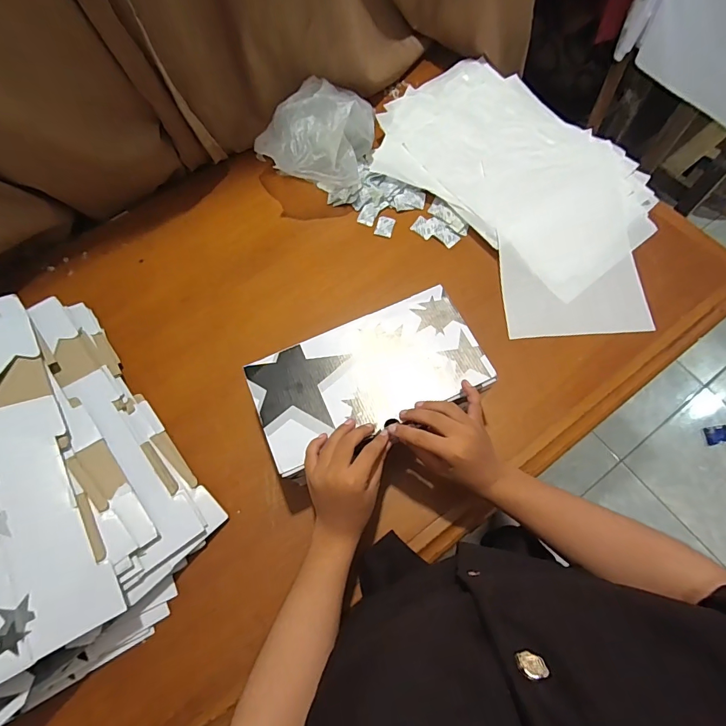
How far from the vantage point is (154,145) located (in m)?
0.659

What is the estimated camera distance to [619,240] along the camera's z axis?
659 mm

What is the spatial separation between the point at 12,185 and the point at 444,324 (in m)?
0.635

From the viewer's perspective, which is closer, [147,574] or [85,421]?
[147,574]

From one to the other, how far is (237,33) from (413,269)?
0.419m

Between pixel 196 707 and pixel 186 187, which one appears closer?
pixel 196 707

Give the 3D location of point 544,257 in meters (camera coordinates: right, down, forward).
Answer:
(0.288, -0.167, 0.651)

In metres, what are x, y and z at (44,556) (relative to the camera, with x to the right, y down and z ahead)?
(-0.340, 0.207, 0.436)

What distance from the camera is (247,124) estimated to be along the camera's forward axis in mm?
720

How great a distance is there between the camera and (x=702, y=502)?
1188 millimetres

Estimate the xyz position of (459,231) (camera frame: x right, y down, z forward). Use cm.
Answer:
(16.0, -21.8, 68.2)

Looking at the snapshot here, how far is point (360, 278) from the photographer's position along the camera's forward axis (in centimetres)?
68.3

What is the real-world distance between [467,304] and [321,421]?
31.6 cm

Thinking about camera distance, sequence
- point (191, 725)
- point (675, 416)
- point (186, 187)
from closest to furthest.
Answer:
point (191, 725) → point (186, 187) → point (675, 416)

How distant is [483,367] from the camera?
485 mm

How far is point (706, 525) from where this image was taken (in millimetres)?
1168

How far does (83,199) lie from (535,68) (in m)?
1.600

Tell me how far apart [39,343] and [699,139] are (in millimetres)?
1934

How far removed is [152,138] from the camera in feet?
2.123

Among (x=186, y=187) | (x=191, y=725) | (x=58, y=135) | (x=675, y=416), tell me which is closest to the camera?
(x=191, y=725)

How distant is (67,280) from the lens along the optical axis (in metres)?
0.682

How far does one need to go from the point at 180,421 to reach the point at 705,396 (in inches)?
59.65

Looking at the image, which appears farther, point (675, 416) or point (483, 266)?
point (675, 416)
